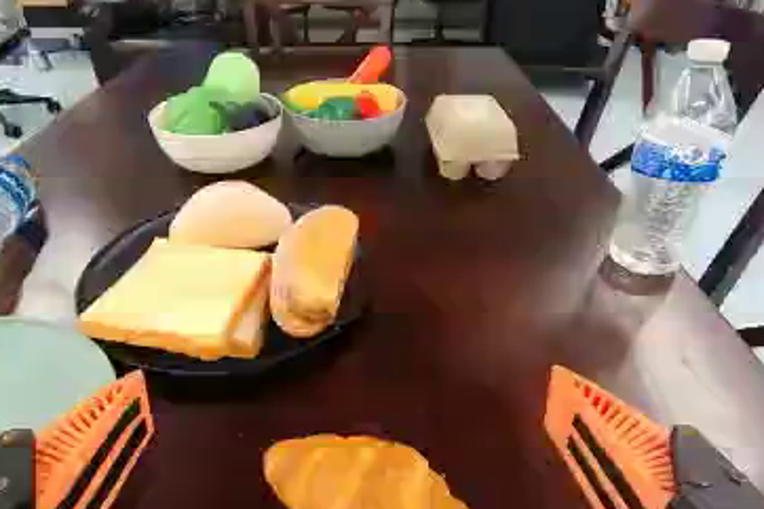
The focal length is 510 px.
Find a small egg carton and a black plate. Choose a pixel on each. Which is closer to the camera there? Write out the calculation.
Small egg carton: pixel (469, 127), depth ≈ 58.8 cm
Black plate: pixel (127, 246), depth ≈ 49.1 cm
Compare the depths: 49.1 < 58.8
Closer to the camera: black plate
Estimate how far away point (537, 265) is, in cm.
47.7
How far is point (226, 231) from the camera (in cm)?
46.4
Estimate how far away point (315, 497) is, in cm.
26.0
